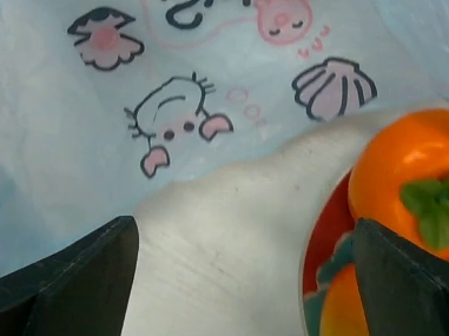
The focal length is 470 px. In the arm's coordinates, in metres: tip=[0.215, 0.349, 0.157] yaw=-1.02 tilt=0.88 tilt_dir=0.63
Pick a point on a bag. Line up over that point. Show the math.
Bag: at (86, 45)
Going straight down, the gripper lands at: (261, 194)
Gap right in the image ≈ -0.113 m
Gap up in the image ≈ 0.097 m
Image right, in the arm's axes = (cos(yaw), sin(yaw)) = (cos(-1.02), sin(-1.02)) = (0.523, -0.852)
Image up, in the arm's axes = (-sin(yaw), cos(yaw)) = (0.852, 0.523)
Move = gap right × image right + gap up × image up = -0.113 × (0.523, -0.852) + 0.097 × (0.852, 0.523) = (0.024, 0.147) m
Target = tip + move = (0.215, 0.349) + (0.024, 0.147) = (0.239, 0.496) m
Distance to move = √(0.024² + 0.147²) = 0.149 m
Lined up already (within 0.02 m)? 0.149 ≥ 0.02, so no
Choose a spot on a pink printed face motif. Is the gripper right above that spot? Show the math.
Pink printed face motif: at (285, 13)
Going straight down, the gripper lands at: (261, 194)
Gap right in the image ≈ 0.016 m
Gap up in the image ≈ 0.116 m
Image right, in the arm's axes = (cos(yaw), sin(yaw)) = (cos(-1.02), sin(-1.02)) = (0.523, -0.852)
Image up, in the arm's axes = (-sin(yaw), cos(yaw)) = (0.852, 0.523)
Move = gap right × image right + gap up × image up = 0.016 × (0.523, -0.852) + 0.116 × (0.852, 0.523) = (0.107, 0.047) m
Target = tip + move = (0.215, 0.349) + (0.107, 0.047) = (0.322, 0.396) m
Distance to move = √(0.107² + 0.047²) = 0.117 m
Lined up (within 0.02 m)? 0.117 ≥ 0.02, so no
